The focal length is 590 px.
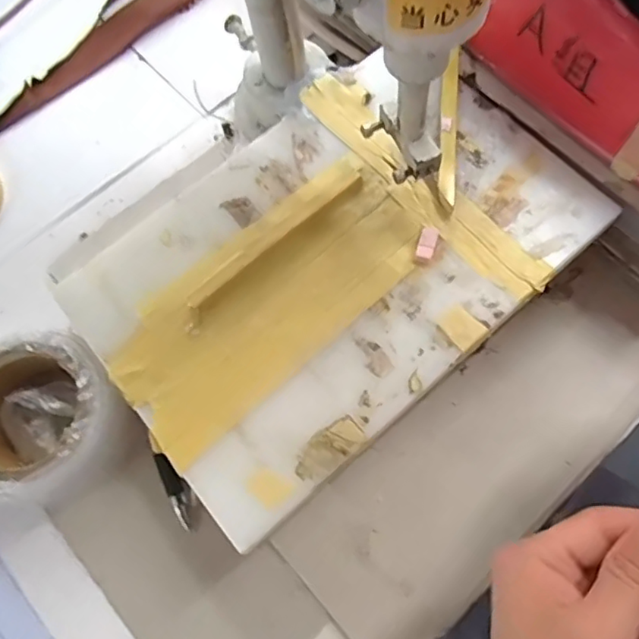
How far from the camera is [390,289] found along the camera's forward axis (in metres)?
0.35

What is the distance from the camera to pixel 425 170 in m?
0.32

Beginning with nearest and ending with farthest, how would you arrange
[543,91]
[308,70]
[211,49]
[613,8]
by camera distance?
[613,8], [543,91], [308,70], [211,49]

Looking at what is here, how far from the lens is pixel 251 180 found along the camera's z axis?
38.3 centimetres

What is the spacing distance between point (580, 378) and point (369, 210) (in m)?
0.18

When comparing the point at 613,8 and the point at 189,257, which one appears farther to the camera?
the point at 189,257

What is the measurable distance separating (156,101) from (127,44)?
0.217ft

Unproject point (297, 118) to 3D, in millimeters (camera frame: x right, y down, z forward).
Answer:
(-14, -136, 391)

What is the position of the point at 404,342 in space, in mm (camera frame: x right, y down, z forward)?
(50, 13, 337)

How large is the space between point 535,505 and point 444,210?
0.622 feet

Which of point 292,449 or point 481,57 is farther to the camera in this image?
point 481,57

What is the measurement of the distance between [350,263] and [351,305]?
0.03 meters

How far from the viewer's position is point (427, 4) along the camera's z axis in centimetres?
21.2

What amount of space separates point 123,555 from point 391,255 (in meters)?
0.25

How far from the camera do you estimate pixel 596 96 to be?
33.0 cm

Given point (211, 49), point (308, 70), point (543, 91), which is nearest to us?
point (543, 91)

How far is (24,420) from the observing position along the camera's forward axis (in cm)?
38.6

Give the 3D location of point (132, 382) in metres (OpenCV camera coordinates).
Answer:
(-0.106, 0.036, 0.343)

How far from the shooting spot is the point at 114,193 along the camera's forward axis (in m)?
0.46

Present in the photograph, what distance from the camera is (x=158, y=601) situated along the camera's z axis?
365mm

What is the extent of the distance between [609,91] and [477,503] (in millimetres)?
255

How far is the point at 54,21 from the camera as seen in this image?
509 mm

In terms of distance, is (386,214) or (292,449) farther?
(386,214)
